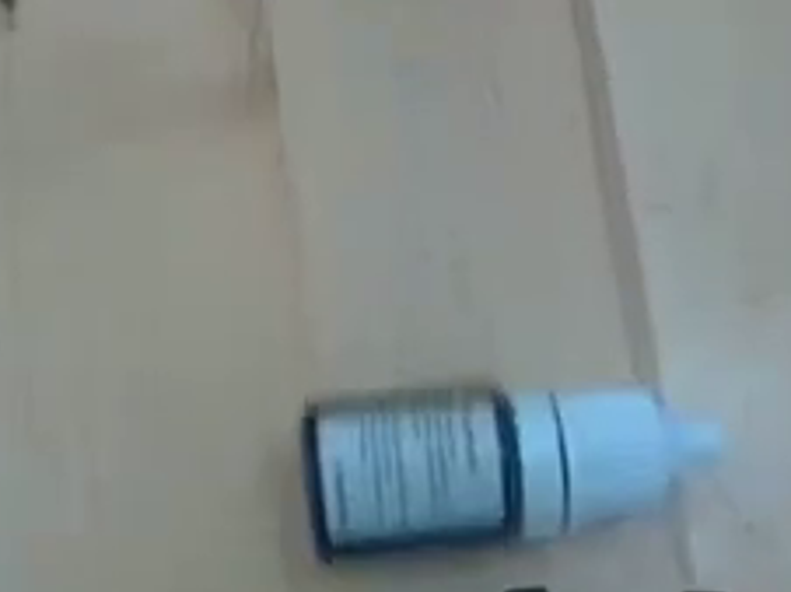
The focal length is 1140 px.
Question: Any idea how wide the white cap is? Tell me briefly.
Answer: My estimate is 0.6 in.

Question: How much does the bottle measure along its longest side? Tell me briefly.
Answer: close to 2.1 in

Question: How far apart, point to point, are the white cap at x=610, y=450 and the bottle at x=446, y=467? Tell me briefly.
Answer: My estimate is 0.8 in.

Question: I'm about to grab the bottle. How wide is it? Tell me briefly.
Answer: Close to 0.7 in.

